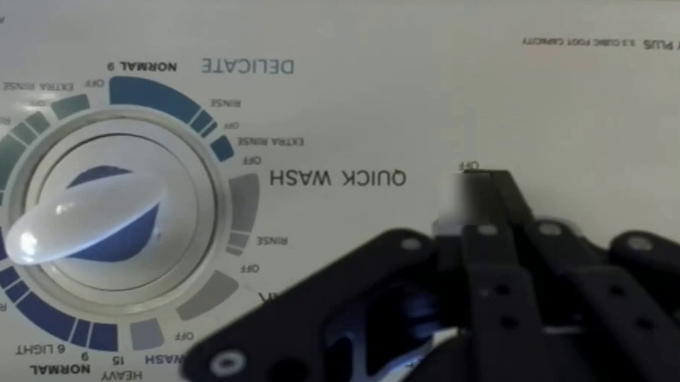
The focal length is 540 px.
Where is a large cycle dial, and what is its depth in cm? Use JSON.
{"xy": [112, 183], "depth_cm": 15.7}
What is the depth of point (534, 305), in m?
0.09
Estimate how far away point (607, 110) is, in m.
0.20
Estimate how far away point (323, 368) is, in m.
0.09
